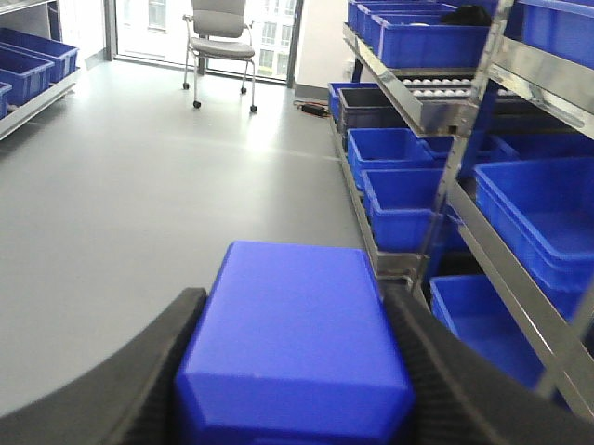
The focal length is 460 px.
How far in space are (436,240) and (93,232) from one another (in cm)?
134.0

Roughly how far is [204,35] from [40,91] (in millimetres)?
1588

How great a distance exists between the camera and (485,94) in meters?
1.241

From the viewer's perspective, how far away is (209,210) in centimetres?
215.7

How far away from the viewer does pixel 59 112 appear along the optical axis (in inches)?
115.38

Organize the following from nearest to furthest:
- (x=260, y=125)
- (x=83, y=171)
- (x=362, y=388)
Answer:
(x=362, y=388) → (x=83, y=171) → (x=260, y=125)

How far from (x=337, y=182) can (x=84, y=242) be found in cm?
136.0

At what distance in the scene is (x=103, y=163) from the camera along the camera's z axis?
2424 mm

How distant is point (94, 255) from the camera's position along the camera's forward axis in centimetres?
176.8

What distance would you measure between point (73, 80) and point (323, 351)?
3366mm

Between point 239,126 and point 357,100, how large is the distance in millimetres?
927

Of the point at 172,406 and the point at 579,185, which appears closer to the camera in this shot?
the point at 172,406

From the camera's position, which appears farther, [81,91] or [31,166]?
[81,91]

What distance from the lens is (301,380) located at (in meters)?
0.085

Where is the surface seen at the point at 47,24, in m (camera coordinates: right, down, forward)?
(-1.674, -1.334, 3.075)

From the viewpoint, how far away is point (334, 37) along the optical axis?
12.627 feet

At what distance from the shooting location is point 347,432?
0.080 m

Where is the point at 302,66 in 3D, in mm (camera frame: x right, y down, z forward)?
(48, -1369, 3992)

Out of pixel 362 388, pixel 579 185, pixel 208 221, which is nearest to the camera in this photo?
pixel 362 388

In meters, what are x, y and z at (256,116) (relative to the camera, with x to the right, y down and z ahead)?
(-0.304, -0.788, 3.390)

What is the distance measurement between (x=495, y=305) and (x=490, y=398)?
1.499 m

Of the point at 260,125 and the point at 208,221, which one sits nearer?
the point at 208,221

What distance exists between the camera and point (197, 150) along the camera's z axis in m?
2.729
